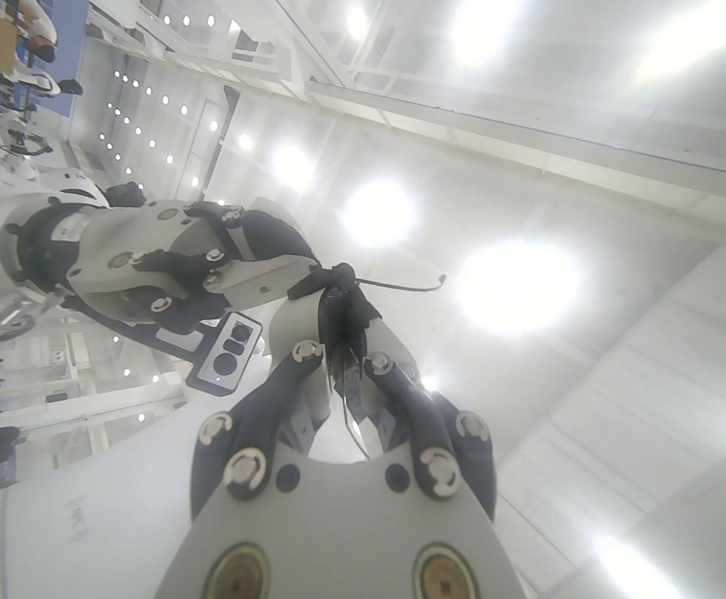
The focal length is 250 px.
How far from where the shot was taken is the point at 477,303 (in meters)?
2.082

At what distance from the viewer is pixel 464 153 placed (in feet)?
7.647

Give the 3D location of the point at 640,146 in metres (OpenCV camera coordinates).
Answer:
(1.680, -0.869, 1.455)

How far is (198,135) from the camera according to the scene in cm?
499.4

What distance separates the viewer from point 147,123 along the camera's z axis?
5611 mm

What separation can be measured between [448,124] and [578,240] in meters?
1.334

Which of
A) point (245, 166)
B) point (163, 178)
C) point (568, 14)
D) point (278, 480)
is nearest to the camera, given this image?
point (278, 480)

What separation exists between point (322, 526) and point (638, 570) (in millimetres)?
2233

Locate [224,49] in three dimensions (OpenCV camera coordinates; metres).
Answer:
(-1.949, -3.866, 3.942)

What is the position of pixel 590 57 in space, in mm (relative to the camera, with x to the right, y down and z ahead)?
(1771, -1763, 1856)

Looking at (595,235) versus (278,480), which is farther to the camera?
(595,235)

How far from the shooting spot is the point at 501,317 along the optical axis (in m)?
2.001

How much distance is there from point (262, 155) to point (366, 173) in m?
2.067

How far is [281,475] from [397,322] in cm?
265.3

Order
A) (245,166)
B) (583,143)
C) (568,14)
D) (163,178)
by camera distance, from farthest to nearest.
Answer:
(163,178) > (245,166) > (568,14) > (583,143)

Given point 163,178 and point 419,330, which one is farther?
point 163,178

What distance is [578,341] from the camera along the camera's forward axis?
1856mm

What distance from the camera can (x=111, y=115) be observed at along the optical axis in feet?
18.784

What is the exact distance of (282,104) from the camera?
3723 mm

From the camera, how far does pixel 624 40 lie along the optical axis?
68.28 inches

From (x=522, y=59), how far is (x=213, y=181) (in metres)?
5.034

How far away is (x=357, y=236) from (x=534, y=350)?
198.6 cm
